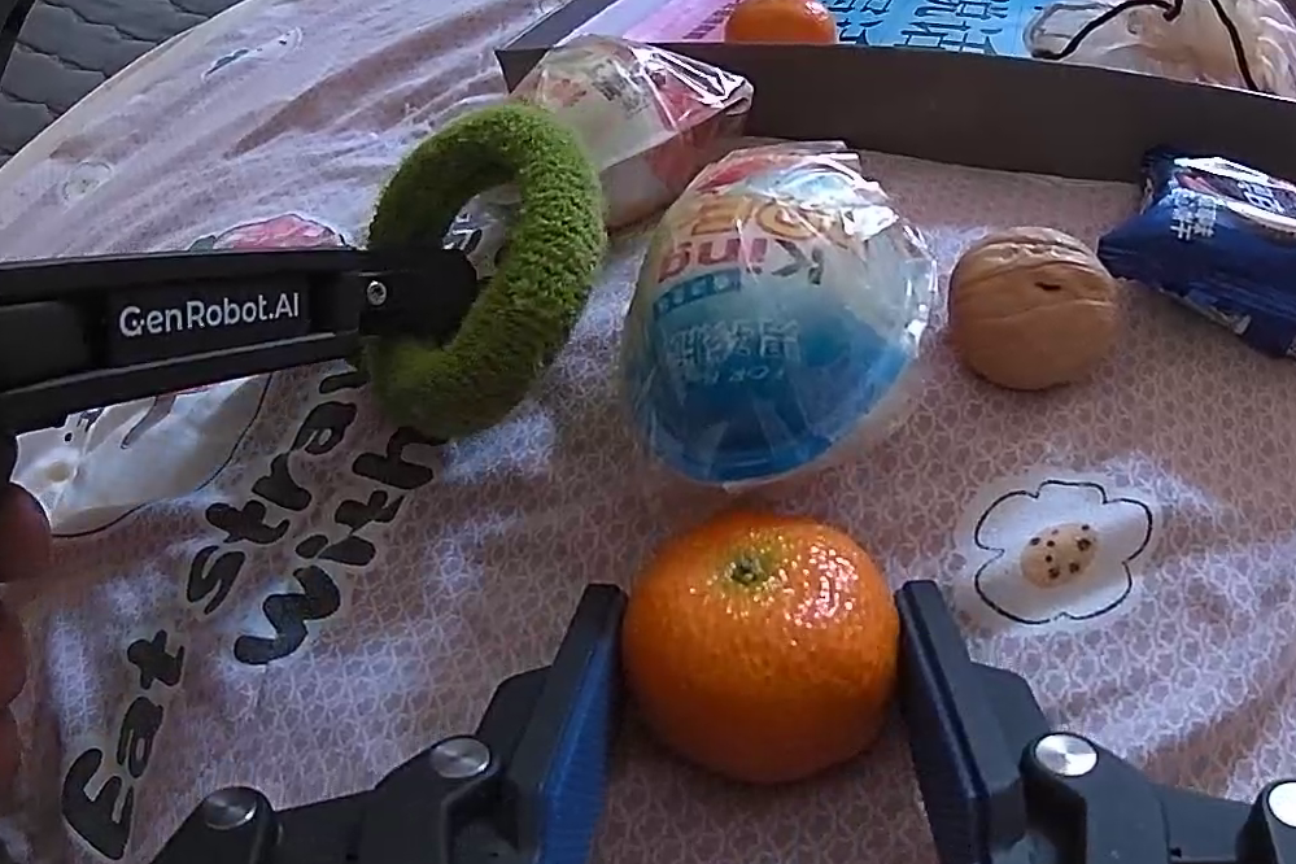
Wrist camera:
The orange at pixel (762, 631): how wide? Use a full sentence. The orange at pixel (762, 631) is roughly 3.8 centimetres across.
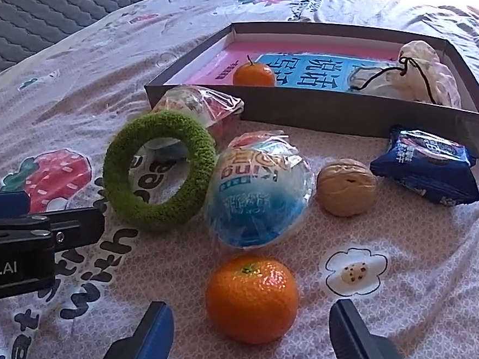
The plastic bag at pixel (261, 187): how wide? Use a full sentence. The plastic bag at pixel (261, 187) is roughly 4.7 centimetres across.
